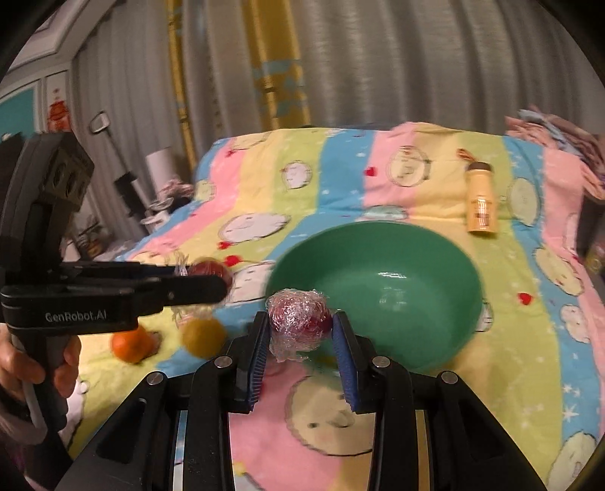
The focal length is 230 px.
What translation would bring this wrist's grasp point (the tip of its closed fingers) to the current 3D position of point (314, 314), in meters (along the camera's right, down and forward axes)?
(0.006, -0.008, -0.015)

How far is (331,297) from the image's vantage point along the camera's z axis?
0.954 ft

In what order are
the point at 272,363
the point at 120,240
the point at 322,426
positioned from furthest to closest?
the point at 120,240, the point at 272,363, the point at 322,426

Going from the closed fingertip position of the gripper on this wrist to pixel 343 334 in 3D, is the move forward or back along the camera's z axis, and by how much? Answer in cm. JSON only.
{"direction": "back", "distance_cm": 3.1}

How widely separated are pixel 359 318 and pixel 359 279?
0.060 m

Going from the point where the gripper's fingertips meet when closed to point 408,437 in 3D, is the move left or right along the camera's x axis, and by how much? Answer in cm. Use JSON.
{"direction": "right", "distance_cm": 2.7}

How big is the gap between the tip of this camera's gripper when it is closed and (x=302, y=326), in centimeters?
1.8

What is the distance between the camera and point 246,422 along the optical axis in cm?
17.2

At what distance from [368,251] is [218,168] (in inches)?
22.94

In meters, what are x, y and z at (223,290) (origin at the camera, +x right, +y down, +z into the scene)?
(-0.050, 0.021, 0.143)

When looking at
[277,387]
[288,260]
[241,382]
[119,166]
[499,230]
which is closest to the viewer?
[241,382]

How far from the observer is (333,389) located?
192 millimetres

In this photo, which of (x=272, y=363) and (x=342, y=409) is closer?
(x=342, y=409)

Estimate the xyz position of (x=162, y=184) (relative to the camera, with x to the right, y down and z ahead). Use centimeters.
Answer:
(-77.6, -41.7, 109.7)

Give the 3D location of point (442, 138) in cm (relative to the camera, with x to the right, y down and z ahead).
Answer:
(31.8, -26.8, 40.0)

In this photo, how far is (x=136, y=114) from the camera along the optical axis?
1.060 meters

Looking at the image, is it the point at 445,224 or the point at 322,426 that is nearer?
the point at 322,426

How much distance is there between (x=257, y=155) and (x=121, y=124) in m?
1.488

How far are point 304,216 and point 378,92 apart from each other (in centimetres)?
65.6

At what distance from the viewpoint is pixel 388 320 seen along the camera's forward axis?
0.249m

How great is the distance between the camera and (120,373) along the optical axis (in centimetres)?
21.6

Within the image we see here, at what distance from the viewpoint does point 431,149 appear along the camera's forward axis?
41.3 centimetres

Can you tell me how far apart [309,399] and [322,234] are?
186 millimetres

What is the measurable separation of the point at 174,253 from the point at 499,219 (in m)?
0.737

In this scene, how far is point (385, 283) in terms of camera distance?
28.4 cm

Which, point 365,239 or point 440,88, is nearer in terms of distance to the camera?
point 365,239

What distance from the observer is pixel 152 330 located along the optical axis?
28.9 cm
